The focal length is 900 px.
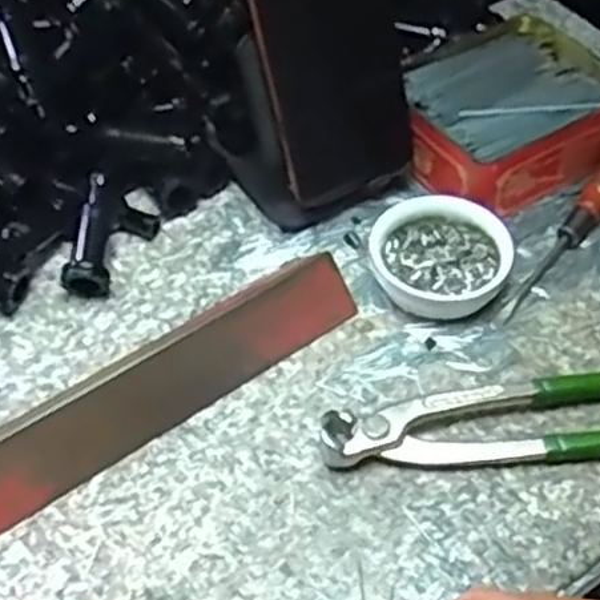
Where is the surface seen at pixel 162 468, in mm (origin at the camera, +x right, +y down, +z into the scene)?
(-62, 78, 414)

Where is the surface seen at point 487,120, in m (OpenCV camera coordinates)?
(0.109, -0.103, 0.520)

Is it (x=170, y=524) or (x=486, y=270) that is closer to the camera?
(x=170, y=524)

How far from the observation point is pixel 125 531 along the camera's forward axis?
15.52 inches

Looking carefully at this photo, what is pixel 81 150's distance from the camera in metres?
0.518

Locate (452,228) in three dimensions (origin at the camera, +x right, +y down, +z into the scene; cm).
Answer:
(8.5, -3.9, 49.5)

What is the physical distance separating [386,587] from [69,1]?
1.272 ft

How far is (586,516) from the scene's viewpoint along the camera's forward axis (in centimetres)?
39.0

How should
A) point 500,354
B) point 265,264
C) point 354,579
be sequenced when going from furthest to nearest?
1. point 265,264
2. point 500,354
3. point 354,579

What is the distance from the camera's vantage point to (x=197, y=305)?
19.00 inches

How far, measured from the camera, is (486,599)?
0.960 ft

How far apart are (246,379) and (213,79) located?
218 mm

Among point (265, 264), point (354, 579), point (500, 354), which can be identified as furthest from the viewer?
point (265, 264)

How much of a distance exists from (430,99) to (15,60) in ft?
0.744

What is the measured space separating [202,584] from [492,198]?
10.51 inches

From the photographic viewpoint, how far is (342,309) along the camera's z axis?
1.554ft

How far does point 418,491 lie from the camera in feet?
1.318

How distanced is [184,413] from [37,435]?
0.222 feet

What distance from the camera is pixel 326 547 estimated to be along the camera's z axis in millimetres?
384

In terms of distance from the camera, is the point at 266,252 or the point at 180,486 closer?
the point at 180,486

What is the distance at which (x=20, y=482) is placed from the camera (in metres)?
0.392

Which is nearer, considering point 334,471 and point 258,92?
point 334,471

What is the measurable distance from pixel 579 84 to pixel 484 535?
0.997 feet
